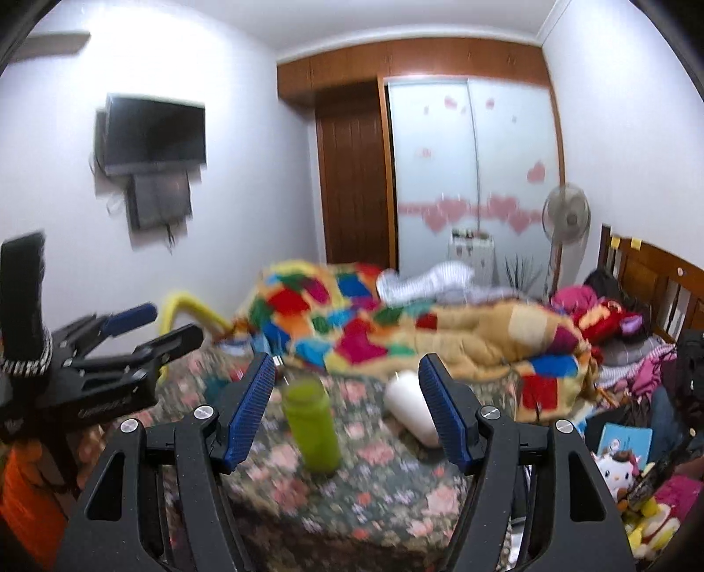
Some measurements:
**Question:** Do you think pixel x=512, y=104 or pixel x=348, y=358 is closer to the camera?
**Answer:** That would be pixel x=348, y=358.

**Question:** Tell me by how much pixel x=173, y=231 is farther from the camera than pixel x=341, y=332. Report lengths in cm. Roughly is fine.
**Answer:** I'd say 34 cm.

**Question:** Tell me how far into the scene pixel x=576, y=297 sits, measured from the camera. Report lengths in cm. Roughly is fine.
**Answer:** It's 101 cm away.

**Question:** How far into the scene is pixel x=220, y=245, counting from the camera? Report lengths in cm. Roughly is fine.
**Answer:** The depth is 176 cm.

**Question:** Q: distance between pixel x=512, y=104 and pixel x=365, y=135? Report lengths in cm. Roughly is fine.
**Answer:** Around 161 cm, point to point.

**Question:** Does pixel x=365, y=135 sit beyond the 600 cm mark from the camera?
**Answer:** No.

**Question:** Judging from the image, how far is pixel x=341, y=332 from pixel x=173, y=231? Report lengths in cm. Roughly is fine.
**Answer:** About 117 cm.

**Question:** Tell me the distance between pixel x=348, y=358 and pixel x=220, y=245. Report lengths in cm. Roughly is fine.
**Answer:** Approximately 141 cm.

